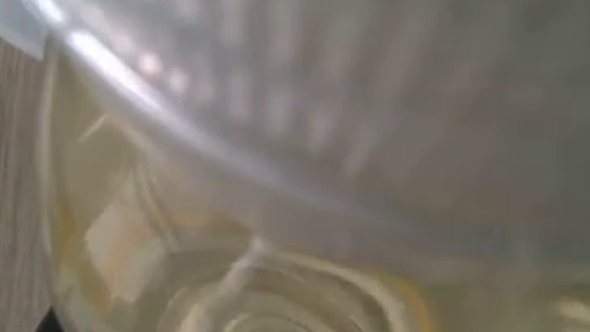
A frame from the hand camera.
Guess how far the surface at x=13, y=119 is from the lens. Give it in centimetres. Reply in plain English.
From the viewpoint of this photo, the surface at x=13, y=119 is 28.5 cm away.
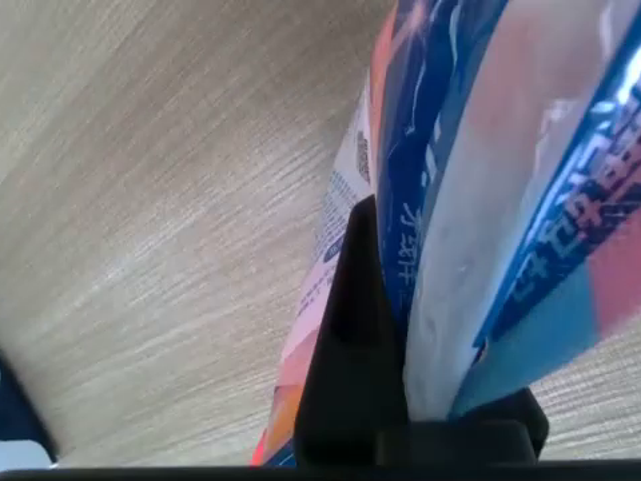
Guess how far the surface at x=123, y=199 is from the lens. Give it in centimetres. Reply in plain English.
From the viewpoint of this photo, the surface at x=123, y=199 is 24.9 cm away.
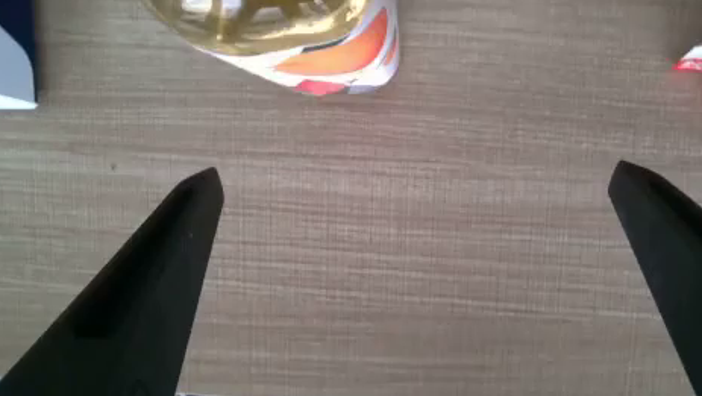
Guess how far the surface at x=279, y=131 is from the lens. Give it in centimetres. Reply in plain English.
From the viewpoint of this photo, the surface at x=279, y=131 is 24.2 cm away.
